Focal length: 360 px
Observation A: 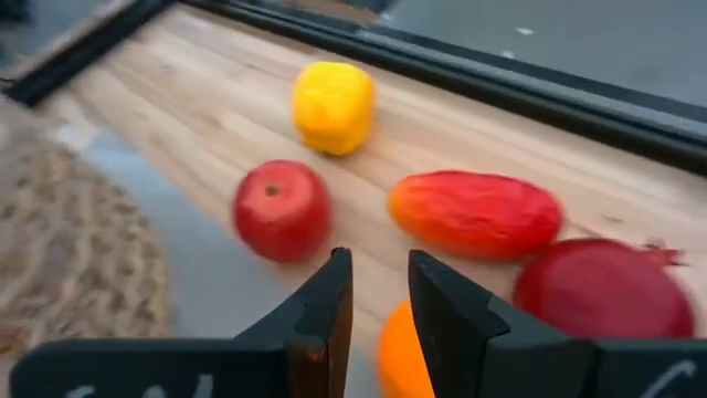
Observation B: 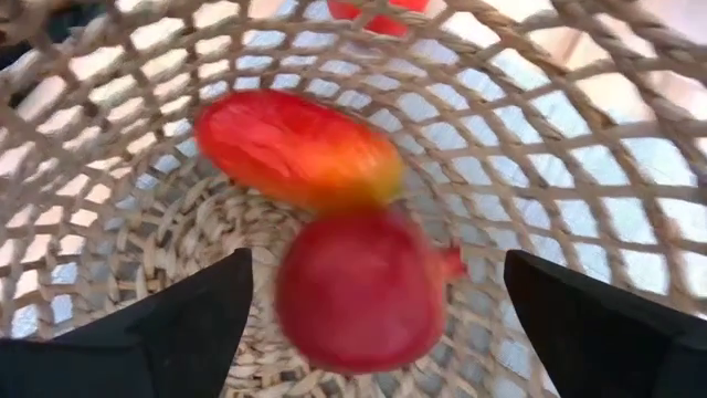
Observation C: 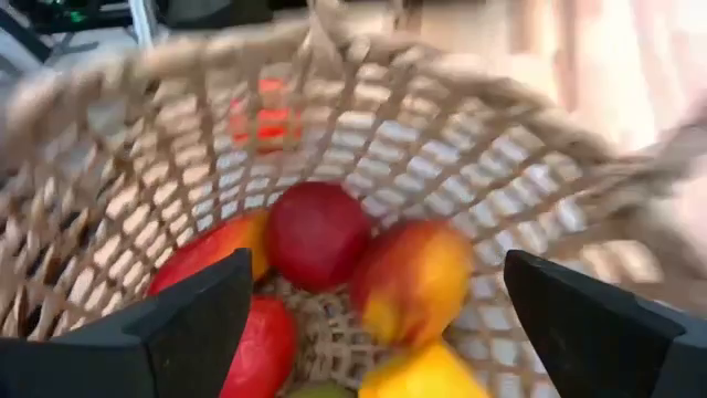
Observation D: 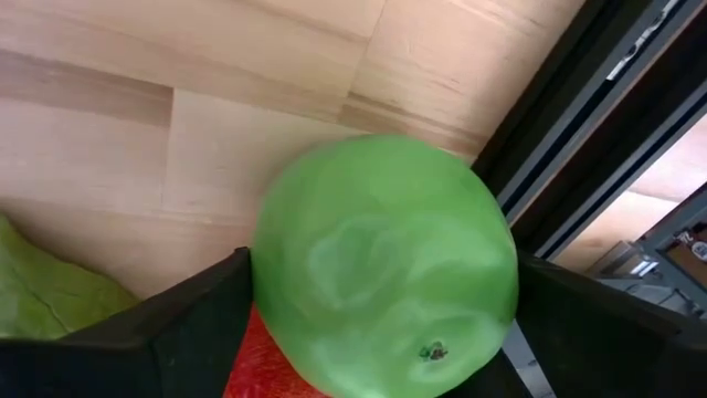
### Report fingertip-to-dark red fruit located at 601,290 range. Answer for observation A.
roughly 14.4 centimeters

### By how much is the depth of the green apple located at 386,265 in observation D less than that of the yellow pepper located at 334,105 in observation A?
23.2 centimeters

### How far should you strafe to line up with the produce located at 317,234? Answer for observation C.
3.4 centimeters to the left

